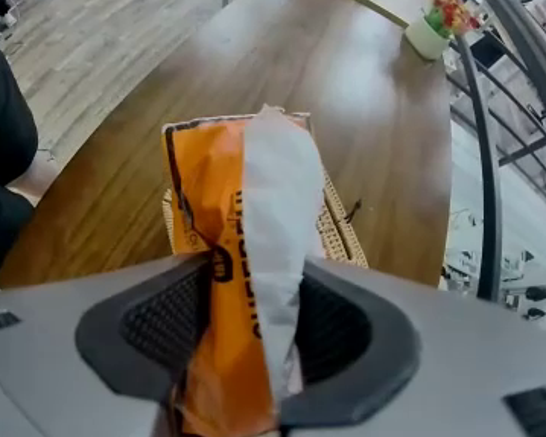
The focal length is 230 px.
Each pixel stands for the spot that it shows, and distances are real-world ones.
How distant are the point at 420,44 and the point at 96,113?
1.501 metres

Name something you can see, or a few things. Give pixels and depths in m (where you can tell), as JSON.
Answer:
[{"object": "wicker holder", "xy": [344, 227], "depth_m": 0.350}, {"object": "white tissue", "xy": [280, 197]}, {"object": "orange tissue pack", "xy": [212, 203]}]

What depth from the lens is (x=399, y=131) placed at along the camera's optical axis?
0.417 m

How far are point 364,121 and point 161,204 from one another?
38.0 centimetres

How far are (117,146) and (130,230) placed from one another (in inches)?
4.83

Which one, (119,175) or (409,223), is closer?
(119,175)

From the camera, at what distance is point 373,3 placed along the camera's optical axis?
49.1cm

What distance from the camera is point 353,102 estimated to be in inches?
15.66

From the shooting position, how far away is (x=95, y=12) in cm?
96.3

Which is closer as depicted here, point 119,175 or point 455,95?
point 119,175

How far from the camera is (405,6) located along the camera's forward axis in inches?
21.32

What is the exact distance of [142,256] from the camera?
0.903ft

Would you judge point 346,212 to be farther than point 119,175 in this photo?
Yes

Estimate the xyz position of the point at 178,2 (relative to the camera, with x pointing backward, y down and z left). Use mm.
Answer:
(-1164, -1628, 734)

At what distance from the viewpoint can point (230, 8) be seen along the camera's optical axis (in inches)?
14.24

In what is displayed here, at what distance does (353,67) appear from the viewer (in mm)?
417

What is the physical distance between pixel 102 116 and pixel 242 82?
3.631 ft

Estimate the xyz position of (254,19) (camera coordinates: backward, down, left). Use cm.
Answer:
(-37.3, -42.6, 3.3)
